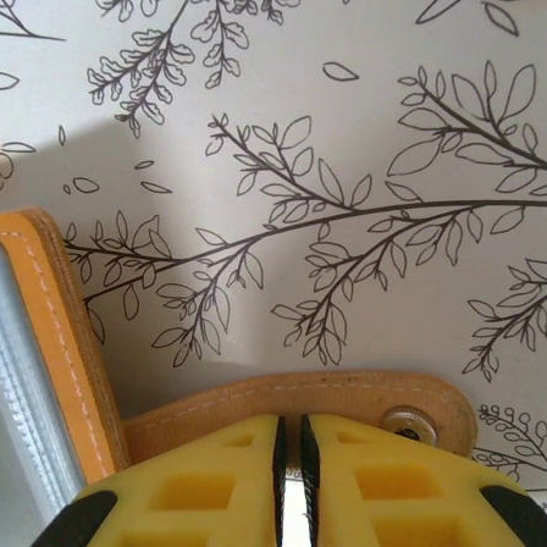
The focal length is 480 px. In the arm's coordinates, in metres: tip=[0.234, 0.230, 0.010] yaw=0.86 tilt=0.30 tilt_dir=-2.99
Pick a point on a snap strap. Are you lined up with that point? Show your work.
Snap strap: pixel (298, 393)
Going straight down, the gripper lands at: (295, 435)
Offset right in the picture ≈ 0.001 m
Offset up in the picture ≈ 0.010 m
Picture right, in the arm's axes = (cos(yaw), sin(yaw)) = (cos(0.86), sin(0.86)) = (0.652, 0.758)
Picture up, in the arm's axes = (-sin(yaw), cos(yaw)) = (-0.758, 0.652)
Move = offset right * picture right + offset up * picture up = 0.001 * (0.652, 0.758) + 0.010 * (-0.758, 0.652) = (-0.007, 0.007) m
New position = tip + move = (0.234, 0.230) + (-0.007, 0.007) = (0.227, 0.237) m
Distance to move = sqrt((-0.007)^2 + 0.007^2) = 0.010 m
Lined up (within 0.02 m)? 0.010 < 0.02, so yes
